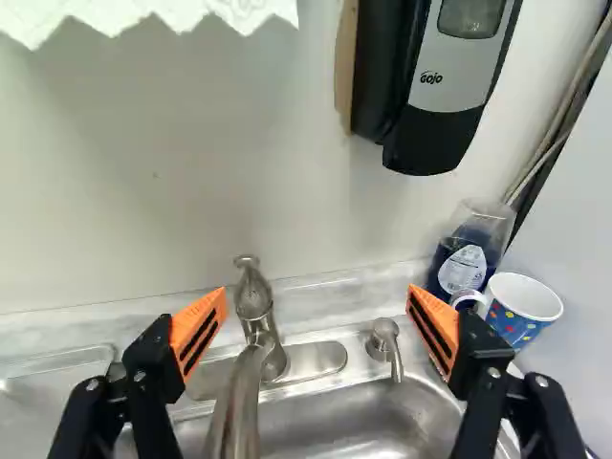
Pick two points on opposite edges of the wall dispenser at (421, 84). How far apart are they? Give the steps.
Real size ≈ 13.0 cm
Edges: (354, 80), (491, 89)
Size in the image = √((491 − 354)² + (89 − 80)²) = 137 px
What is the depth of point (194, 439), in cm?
33.3
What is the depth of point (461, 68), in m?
0.183
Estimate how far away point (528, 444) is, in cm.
9.0
